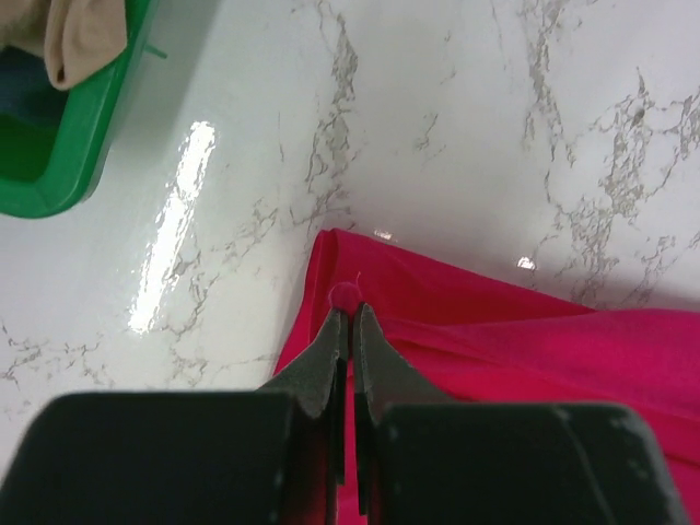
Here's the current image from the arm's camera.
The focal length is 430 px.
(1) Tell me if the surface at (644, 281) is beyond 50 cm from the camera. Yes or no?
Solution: no
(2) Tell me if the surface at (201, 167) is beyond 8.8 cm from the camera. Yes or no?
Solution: yes
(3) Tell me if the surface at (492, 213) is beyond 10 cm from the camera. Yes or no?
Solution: yes
